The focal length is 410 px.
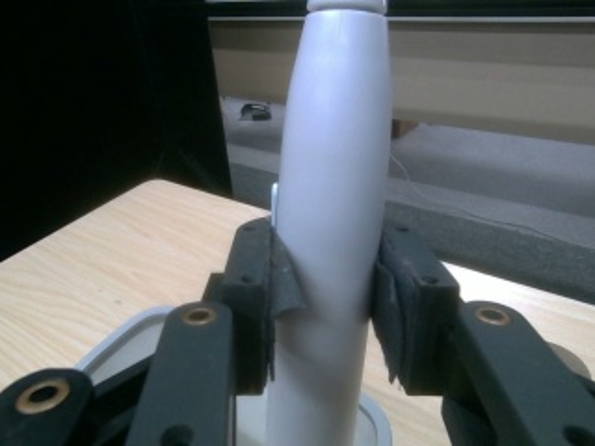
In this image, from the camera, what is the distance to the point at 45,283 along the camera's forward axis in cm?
42.0

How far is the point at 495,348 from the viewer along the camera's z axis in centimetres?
6.2

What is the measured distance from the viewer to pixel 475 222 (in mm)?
1522

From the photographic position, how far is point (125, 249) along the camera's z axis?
0.462 m

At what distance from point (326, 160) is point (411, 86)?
1.466 metres

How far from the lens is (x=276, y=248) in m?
0.091

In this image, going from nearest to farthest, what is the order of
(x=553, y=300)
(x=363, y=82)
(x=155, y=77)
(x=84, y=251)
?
(x=363, y=82)
(x=553, y=300)
(x=84, y=251)
(x=155, y=77)

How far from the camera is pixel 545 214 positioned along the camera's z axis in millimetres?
1535

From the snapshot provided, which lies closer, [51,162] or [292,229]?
[292,229]

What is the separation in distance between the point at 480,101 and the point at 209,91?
88.3 cm

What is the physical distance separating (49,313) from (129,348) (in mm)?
136

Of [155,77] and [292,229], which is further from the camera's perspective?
[155,77]

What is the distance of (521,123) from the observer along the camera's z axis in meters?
1.338

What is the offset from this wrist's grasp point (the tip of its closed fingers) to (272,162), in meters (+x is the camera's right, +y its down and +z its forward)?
(-0.126, -0.294, 1.815)

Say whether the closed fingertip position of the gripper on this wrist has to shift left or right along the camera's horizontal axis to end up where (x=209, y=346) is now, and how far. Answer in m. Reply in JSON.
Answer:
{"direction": "left", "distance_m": 0.018}

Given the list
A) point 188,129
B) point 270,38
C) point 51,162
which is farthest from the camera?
point 270,38

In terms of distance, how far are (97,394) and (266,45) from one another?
165.1cm

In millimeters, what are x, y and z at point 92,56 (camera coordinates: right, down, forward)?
(-440, -357, 846)

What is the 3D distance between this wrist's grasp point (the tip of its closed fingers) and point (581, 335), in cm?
32.6

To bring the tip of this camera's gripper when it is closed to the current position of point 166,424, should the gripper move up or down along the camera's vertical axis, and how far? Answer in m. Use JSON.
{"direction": "down", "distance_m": 0.017}

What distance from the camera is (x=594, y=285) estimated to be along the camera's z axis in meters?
1.247

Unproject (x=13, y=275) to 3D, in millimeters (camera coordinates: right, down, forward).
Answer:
(-313, 59, 433)

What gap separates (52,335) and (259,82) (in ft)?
4.827

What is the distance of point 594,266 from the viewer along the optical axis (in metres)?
1.307

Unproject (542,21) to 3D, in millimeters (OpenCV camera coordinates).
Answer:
(680, -562, 1141)

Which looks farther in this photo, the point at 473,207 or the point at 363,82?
the point at 473,207

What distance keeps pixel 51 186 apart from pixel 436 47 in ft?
3.888
